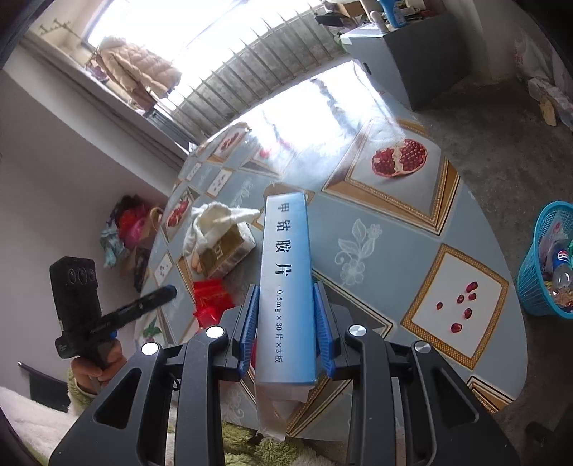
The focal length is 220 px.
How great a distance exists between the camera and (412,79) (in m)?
0.65

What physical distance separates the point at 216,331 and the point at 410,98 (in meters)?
1.11

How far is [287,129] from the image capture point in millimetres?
345

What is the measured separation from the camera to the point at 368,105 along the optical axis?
253 millimetres

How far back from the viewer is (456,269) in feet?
0.39

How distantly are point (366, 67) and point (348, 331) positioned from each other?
47.60 inches

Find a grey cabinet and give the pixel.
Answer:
(405, 61)

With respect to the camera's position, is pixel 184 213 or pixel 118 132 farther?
pixel 118 132

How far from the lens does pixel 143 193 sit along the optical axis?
47.63 inches

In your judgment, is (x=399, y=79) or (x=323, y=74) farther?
(x=399, y=79)

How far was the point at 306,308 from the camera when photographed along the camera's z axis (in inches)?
4.29

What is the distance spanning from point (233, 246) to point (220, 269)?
0.04 meters

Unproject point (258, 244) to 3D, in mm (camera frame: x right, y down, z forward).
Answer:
(-29, 8, 255)

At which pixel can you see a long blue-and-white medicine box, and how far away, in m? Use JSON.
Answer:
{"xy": [287, 283], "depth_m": 0.118}

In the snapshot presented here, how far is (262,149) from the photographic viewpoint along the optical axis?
1.186 ft

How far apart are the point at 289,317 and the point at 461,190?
6.65 inches

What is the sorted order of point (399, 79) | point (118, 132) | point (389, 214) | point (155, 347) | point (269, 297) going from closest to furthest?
point (155, 347)
point (269, 297)
point (389, 214)
point (399, 79)
point (118, 132)

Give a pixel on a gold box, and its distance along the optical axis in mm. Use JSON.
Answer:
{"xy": [224, 251], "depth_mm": 246}

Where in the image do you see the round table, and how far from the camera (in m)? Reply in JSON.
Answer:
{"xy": [376, 233], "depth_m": 0.172}

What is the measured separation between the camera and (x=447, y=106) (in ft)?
2.19

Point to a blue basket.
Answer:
(548, 265)

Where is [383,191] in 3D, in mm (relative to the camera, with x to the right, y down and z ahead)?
(91, -42, 186)
